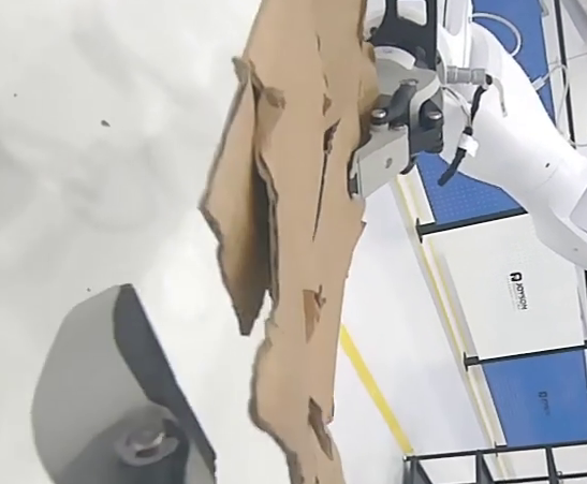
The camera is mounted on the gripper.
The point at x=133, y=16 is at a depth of forty-two centimetres.
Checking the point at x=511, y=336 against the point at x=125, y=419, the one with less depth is the point at x=125, y=419.
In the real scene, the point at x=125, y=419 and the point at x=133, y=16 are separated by thirty-nine centimetres, point to point.
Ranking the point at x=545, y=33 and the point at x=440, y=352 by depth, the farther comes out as the point at x=440, y=352.
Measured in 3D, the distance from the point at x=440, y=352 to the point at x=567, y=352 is one hundred three centimetres.
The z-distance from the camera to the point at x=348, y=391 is two hundred five centimetres.
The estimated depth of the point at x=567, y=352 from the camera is three hundred forty-nine centimetres.
